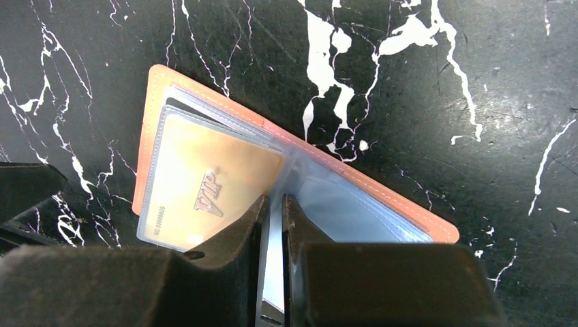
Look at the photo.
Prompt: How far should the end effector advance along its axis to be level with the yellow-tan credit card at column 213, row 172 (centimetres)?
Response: 1.5

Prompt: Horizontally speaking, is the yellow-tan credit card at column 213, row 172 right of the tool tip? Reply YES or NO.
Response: NO.

